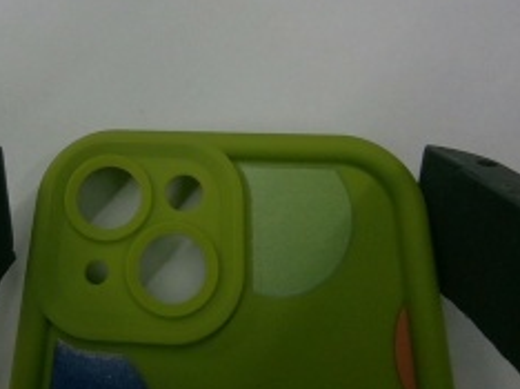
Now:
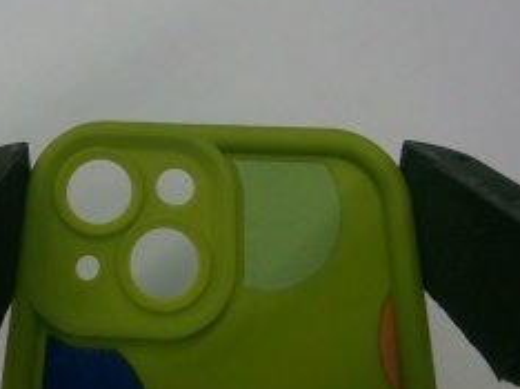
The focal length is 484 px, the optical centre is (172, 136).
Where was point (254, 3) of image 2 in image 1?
out of view
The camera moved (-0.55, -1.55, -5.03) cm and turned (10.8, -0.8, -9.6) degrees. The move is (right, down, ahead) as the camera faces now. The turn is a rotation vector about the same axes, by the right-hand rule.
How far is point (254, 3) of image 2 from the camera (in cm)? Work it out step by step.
In image 1: out of view, so can't triangulate
Estimated depth ≈ 23.4 cm
